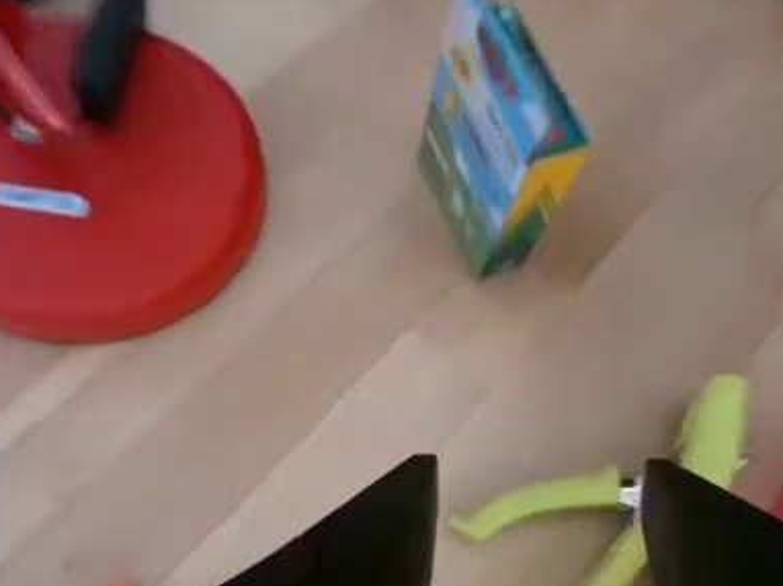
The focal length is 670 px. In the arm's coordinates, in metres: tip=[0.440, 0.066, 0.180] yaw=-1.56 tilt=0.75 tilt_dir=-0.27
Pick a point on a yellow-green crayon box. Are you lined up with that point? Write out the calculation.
Yellow-green crayon box: at (503, 148)
Spot straight below the gripper: (393, 567)
Gap right in the picture: about 0.025 m
Gap up in the picture: about 0.149 m
Picture right, in the arm's axes = (cos(yaw), sin(yaw)) = (cos(-1.56), sin(-1.56)) = (0.011, -1.000)
Picture up, in the arm's axes = (-sin(yaw), cos(yaw)) = (1.000, 0.011)
Move = gap right * picture right + gap up * picture up = 0.025 * (0.011, -1.000) + 0.149 * (1.000, 0.011) = (0.149, -0.023) m
New position = tip + move = (0.440, 0.066) + (0.149, -0.023) = (0.589, 0.043) m
Distance to move = sqrt(0.149^2 + (-0.023)^2) = 0.151 m
Lined up (within 0.02 m)? 0.151 >= 0.02, so no
